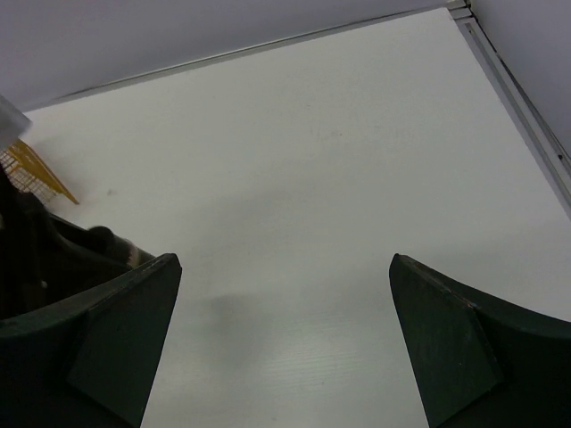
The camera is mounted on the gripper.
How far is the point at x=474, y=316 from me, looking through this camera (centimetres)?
8.1 centimetres

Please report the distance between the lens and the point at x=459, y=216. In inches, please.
16.9 inches

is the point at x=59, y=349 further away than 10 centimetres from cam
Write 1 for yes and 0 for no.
0

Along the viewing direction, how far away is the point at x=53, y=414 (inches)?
2.9 inches

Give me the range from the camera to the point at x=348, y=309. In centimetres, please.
40.5 centimetres

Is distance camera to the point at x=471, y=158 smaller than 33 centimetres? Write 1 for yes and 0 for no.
0

